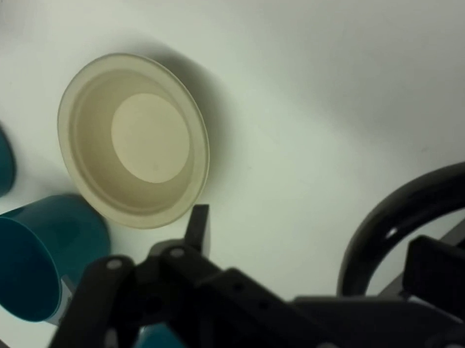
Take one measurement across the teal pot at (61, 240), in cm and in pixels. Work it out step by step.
Actual size ≈ 12.2 cm
Opposite edges: (27, 204), (53, 324)
Size in the image = sqrt((53 - 27)^2 + (324 - 204)^2) = 123 px
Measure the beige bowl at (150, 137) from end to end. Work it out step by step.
Actual size ≈ 15.6 cm
Opposite edges: (93, 61), (173, 220)
Size in the image = sqrt((173 - 93)^2 + (220 - 61)^2) = 178 px
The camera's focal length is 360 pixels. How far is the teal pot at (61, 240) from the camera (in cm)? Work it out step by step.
Distance from the camera = focal length * actual size / size in the image = 360 * 12.2 / 123 = 35.7 cm
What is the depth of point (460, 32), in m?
0.246
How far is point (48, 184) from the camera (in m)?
0.422
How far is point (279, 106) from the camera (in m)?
0.302
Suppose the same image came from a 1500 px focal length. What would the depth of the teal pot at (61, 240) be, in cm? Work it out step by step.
Distance from the camera = focal length * actual size / size in the image = 1500 * 12.2 / 123 = 148.8 cm
